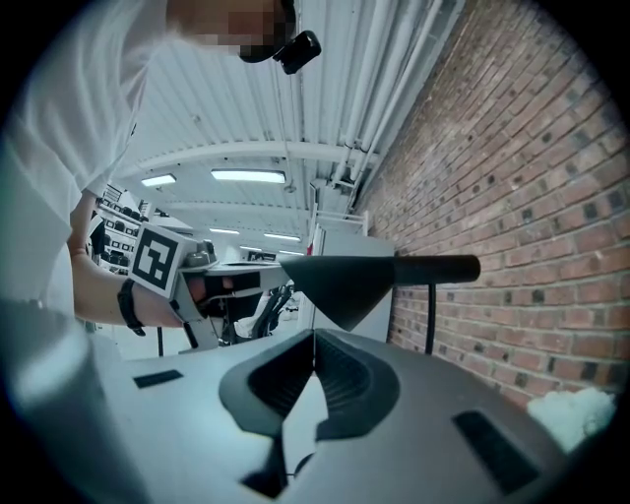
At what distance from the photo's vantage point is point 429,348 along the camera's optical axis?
16.7 cm

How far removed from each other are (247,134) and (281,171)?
2.354ft

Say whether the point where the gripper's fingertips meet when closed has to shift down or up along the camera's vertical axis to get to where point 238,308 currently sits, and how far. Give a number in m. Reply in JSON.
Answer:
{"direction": "down", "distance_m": 0.024}

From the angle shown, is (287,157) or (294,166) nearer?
(287,157)

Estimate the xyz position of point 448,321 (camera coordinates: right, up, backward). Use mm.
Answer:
(567, -291, -480)

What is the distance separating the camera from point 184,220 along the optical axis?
3.874 metres

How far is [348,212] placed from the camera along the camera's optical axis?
8.565ft

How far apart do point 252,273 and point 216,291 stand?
0.156 ft

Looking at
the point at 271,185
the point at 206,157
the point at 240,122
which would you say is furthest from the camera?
the point at 271,185

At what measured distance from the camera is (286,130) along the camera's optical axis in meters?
1.531

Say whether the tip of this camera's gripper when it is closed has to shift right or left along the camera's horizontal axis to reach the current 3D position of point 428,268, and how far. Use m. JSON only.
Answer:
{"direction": "right", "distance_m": 0.169}

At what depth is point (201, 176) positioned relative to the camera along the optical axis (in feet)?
7.824

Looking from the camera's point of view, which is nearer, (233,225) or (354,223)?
(354,223)

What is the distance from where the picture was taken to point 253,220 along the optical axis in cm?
379.0

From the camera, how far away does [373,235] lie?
1.521m

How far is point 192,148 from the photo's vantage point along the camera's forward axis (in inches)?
66.85

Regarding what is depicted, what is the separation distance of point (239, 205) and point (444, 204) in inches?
156.69

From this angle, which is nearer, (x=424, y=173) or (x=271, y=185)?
(x=424, y=173)

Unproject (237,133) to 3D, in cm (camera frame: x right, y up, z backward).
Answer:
(-106.3, 164.0, -157.0)

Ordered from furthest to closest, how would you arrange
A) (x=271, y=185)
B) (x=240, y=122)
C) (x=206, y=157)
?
(x=271, y=185) > (x=206, y=157) > (x=240, y=122)

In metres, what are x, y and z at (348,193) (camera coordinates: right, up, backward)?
(0.493, 0.894, -2.101)

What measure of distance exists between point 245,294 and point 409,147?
138.6 cm

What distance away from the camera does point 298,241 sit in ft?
13.116

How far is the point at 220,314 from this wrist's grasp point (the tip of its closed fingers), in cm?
13.4

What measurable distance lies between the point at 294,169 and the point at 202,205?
2.996m

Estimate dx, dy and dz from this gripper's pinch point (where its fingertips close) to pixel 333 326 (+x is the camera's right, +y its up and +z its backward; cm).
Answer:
(11.1, -38.2, -72.8)

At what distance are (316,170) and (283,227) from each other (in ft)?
6.460
